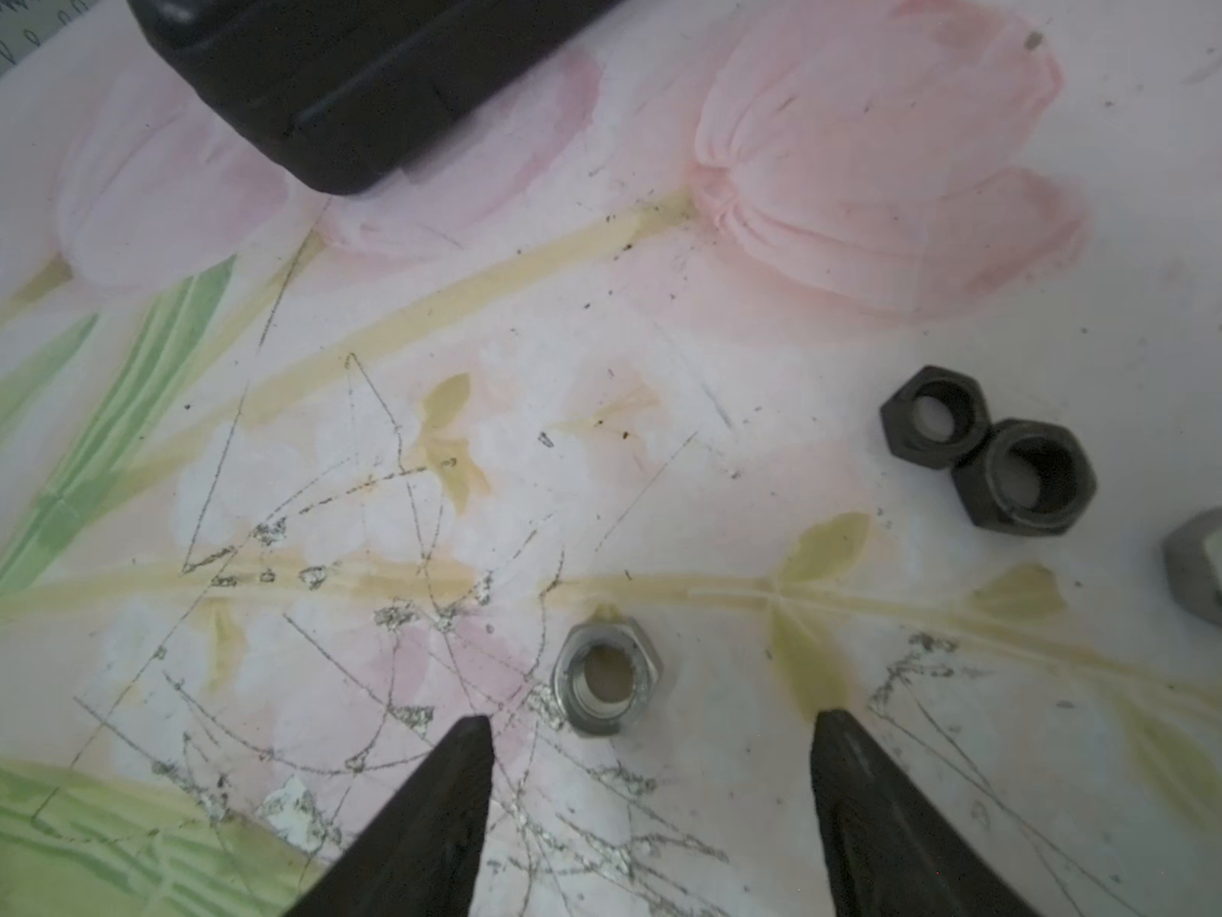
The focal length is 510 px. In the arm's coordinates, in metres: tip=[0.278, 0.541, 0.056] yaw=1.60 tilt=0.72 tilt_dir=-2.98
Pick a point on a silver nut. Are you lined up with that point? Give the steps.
Silver nut: pixel (609, 678)
Where the gripper would land if it went straight down: (665, 704)
Error right in the picture ≈ -0.014 m
Error up in the picture ≈ 0.006 m
Picture right, in the arm's axes = (cos(yaw), sin(yaw)) = (cos(1.60), sin(1.60)) = (-0.029, 1.000)
Picture up, in the arm's axes = (-sin(yaw), cos(yaw)) = (-1.000, -0.029)
Move = error right · picture right + error up · picture up = -0.014 · (-0.029, 1.000) + 0.006 · (-1.000, -0.029) = (-0.006, -0.014) m
New position = tip + move = (0.278, 0.541) + (-0.006, -0.014) = (0.272, 0.527) m
Length of the move = √((-0.006)² + (-0.014)²) = 0.015 m
Lined up (within 0.02 m)? 0.015 < 0.02, so yes
